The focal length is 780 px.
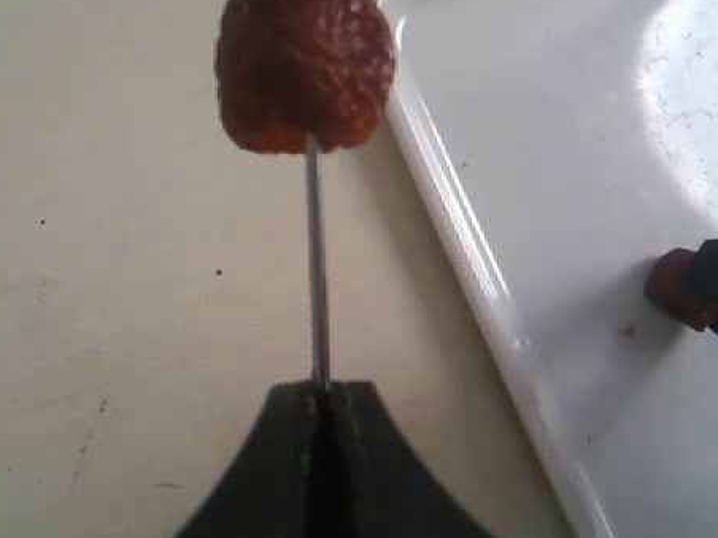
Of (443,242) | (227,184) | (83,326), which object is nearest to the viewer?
(83,326)

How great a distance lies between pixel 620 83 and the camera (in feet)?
1.009

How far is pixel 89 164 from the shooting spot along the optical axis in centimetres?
23.5

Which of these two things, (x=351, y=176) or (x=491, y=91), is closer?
(x=351, y=176)

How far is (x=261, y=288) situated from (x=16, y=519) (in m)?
0.096

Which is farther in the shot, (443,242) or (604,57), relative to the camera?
(604,57)

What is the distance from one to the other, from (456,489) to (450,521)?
0.193 m

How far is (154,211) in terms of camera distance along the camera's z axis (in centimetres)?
24.0

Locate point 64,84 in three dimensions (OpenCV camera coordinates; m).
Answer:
(-0.091, -0.057, 0.234)

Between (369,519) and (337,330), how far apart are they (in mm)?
177

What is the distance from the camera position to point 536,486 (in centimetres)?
27.6

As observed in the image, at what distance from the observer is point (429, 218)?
0.273 m

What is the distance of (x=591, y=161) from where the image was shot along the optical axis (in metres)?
0.299

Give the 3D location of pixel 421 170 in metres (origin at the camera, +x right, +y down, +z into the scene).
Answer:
(0.021, -0.034, 0.268)

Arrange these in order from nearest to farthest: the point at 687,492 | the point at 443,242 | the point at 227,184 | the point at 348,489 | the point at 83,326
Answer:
the point at 348,489, the point at 83,326, the point at 227,184, the point at 443,242, the point at 687,492

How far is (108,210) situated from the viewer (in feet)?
0.772

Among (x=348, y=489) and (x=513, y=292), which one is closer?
(x=348, y=489)

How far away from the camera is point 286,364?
0.250m

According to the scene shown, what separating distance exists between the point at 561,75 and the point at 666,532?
0.555 feet

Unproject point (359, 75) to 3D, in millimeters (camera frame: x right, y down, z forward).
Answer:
(0, -27, 108)

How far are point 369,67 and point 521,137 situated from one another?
19.1 centimetres

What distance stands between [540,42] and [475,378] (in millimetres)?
129

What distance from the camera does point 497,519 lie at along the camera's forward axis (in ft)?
0.885
